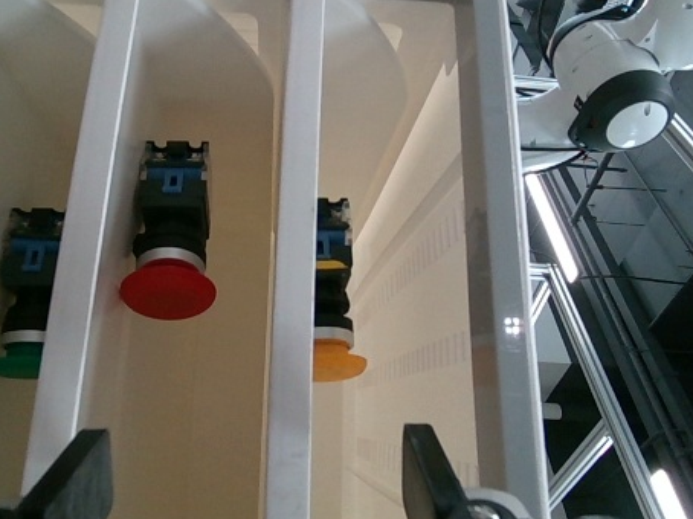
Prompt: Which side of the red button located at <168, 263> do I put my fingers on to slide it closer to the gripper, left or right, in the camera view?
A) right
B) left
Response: B)

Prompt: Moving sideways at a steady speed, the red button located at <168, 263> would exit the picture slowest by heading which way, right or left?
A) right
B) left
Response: A)

